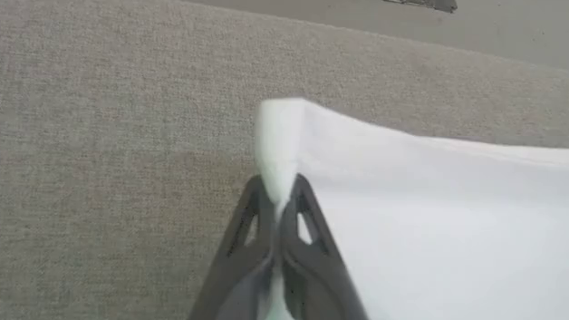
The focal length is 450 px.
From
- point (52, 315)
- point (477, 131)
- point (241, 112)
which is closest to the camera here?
point (52, 315)

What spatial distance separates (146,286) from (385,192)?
106 millimetres

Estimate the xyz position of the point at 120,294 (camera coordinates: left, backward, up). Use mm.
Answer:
(58, -153, -47)

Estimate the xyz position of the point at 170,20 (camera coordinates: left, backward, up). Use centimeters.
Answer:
(5.5, -21.2, 6.8)

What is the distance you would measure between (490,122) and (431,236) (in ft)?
0.32

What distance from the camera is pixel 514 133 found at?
0.27 m

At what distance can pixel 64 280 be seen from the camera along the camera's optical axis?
0.486 ft

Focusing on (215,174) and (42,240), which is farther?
(215,174)

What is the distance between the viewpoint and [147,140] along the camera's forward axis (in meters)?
0.18

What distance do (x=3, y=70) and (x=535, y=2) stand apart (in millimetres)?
1096

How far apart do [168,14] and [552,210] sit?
22.3 cm

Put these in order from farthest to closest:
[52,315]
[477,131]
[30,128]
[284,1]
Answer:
[284,1]
[477,131]
[30,128]
[52,315]

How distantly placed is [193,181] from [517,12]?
985mm

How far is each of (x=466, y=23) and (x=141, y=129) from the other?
844 mm

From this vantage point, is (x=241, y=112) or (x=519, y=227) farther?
(x=519, y=227)

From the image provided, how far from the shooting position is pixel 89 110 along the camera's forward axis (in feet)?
0.58

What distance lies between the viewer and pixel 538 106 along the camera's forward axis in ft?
0.95

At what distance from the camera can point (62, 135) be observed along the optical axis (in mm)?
168

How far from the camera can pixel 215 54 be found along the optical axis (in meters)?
0.21

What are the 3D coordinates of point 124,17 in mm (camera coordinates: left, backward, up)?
(75, -203, 67)

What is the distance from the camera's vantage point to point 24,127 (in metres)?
0.16

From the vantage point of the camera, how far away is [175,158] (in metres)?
0.18
